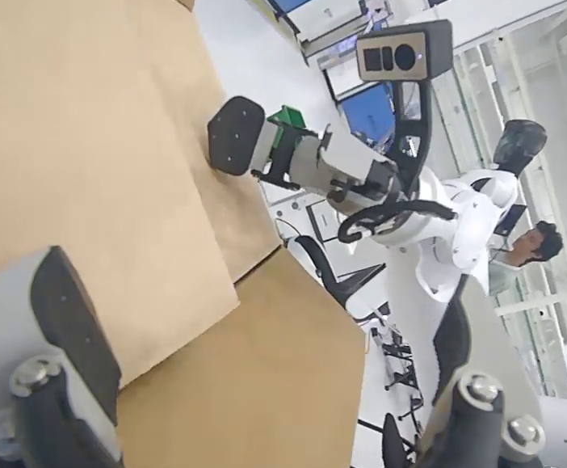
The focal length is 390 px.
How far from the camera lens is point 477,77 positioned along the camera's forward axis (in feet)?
20.018

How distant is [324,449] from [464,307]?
13.7 centimetres

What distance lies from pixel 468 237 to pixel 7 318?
0.358m

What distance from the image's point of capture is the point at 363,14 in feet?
16.984

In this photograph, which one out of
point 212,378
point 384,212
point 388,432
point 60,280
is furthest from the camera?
point 388,432

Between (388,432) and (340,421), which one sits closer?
(340,421)

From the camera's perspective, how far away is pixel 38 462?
2.47 inches

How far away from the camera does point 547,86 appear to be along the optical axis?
18.591 ft

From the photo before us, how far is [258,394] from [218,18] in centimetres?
332.4

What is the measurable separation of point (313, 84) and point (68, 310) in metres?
5.662

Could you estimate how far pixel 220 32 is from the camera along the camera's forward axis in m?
2.960

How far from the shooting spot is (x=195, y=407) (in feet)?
0.544

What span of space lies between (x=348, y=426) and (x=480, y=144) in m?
6.918

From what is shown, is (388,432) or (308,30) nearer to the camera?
(388,432)

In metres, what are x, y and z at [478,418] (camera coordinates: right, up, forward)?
(0.039, -0.037, 0.076)

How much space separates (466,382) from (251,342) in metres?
0.163

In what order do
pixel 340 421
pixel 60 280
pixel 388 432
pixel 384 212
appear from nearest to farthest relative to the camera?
pixel 60 280 → pixel 340 421 → pixel 384 212 → pixel 388 432

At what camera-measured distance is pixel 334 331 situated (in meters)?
0.312

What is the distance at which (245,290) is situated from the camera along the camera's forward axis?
0.271 m

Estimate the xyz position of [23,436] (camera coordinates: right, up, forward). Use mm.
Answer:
(-48, -38, 65)

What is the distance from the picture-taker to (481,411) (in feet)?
0.252

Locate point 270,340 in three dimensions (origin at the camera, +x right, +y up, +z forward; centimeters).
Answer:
(-0.8, -6.9, 24.5)

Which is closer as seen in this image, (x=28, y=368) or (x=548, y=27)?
(x=28, y=368)
